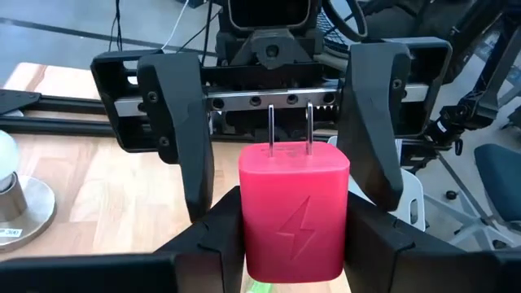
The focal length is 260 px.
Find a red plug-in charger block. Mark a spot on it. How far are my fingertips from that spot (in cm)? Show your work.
Where the fingertips would meet: pixel (286, 195), depth ≈ 11.0 cm
Red plug-in charger block: pixel (295, 212), depth ≈ 7.5 cm
Ahead = object depth - fingertip depth = 7.5 - 11.0 = -3.5 cm
Right of the fingertips ≈ -0.1 cm
Down from the fingertips ≈ -0.1 cm
Distance = √(ahead² + right² + down²) = √((-3.5)² + (-0.1)² + (-0.1)²) = 3.5 cm
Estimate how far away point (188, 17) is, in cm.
246.0
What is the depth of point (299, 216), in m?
0.075
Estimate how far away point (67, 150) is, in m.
0.414
